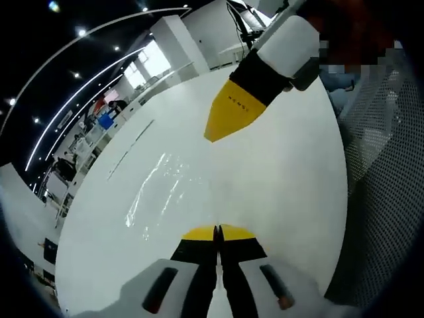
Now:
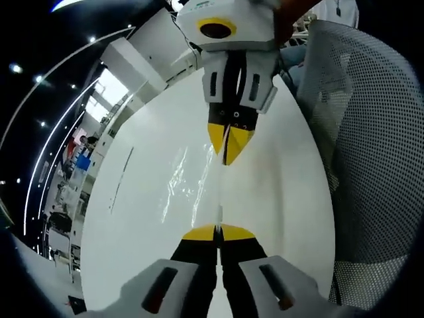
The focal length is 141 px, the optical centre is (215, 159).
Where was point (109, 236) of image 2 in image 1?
[100, 199]
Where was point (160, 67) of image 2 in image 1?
[208, 53]
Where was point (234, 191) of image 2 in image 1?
[236, 203]
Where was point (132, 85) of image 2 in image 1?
[175, 62]
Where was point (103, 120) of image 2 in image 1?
[138, 87]
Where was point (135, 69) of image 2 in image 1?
[182, 48]
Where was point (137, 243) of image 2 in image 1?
[120, 216]
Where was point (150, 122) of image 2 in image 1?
[178, 100]
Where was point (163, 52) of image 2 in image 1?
[214, 40]
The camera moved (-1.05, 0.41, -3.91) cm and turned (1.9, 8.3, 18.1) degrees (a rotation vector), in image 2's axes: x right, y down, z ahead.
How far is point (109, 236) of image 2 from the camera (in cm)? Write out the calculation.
In image 1: (100, 199)
Lens distortion: too large to triangulate
Estimated depth ~ 31.0 cm
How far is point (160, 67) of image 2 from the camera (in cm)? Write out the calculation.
In image 1: (208, 53)
Lens distortion: too large to triangulate
Estimated depth ~ 352.3 cm
